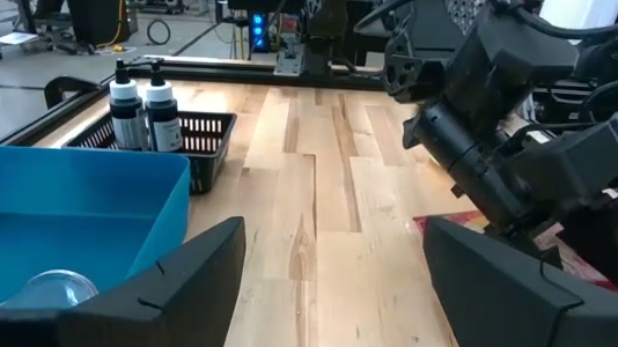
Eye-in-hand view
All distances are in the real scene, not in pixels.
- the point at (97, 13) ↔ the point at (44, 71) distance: 1.12 m
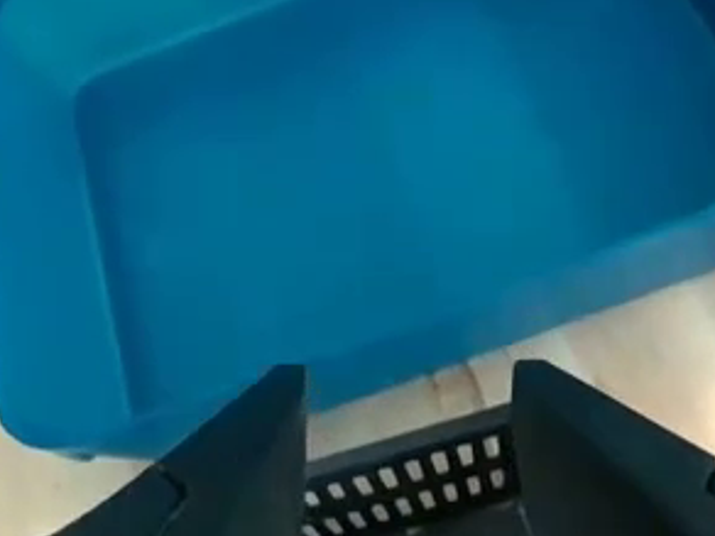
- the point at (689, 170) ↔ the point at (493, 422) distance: 0.13 m
